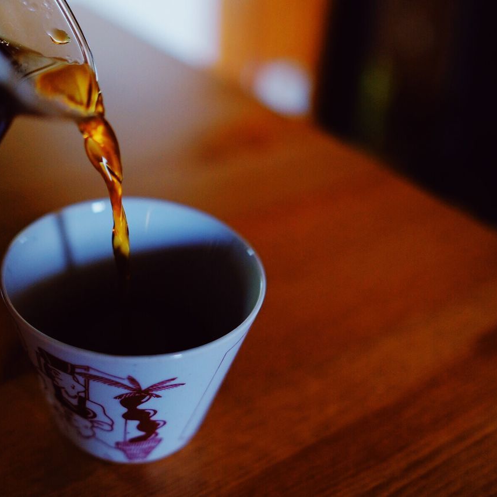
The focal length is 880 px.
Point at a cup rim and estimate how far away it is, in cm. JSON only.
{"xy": [140, 358], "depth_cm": 25.0}
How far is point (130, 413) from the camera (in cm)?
27.1
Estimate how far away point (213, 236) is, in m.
0.31
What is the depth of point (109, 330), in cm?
31.0
